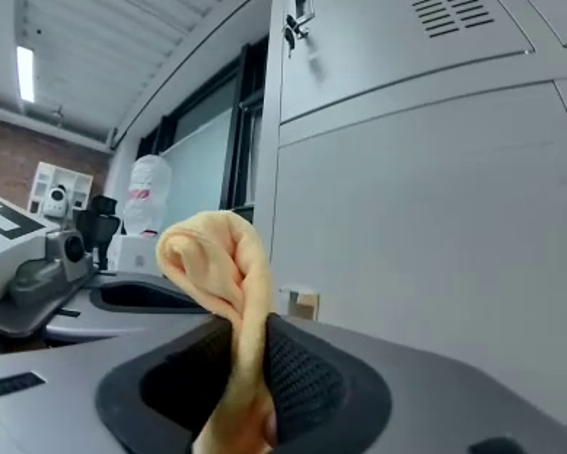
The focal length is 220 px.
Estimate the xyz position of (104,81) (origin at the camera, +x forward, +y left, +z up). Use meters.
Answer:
(2.175, 2.605, 2.149)

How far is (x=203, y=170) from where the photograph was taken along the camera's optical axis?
1.97m

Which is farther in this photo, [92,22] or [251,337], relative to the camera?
[92,22]

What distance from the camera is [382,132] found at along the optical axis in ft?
0.55

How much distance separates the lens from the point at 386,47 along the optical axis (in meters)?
0.17

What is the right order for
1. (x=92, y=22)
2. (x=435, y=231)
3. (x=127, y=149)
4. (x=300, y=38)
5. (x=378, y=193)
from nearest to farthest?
1. (x=435, y=231)
2. (x=378, y=193)
3. (x=300, y=38)
4. (x=92, y=22)
5. (x=127, y=149)

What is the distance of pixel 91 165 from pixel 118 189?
1.31m

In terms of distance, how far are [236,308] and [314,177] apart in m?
0.14

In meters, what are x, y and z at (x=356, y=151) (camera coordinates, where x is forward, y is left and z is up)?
(0.179, -0.063, 0.063)

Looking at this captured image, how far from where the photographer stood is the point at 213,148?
6.286 ft

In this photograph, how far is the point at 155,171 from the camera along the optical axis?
1250mm

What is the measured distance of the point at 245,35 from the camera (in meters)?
1.59

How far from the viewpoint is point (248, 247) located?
106 millimetres

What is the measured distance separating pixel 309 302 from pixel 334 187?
100 mm

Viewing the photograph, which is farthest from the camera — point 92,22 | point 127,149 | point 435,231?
point 127,149

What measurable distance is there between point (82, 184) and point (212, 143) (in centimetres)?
358.7

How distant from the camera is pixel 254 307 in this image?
0.338 ft

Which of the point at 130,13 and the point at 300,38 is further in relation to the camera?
the point at 130,13

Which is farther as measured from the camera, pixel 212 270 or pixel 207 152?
pixel 207 152

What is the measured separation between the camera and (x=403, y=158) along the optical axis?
0.16 m

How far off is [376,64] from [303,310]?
232mm

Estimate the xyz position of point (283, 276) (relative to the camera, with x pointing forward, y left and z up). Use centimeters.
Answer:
(20.6, 0.0, -4.6)

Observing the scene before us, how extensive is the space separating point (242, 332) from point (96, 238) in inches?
110.87
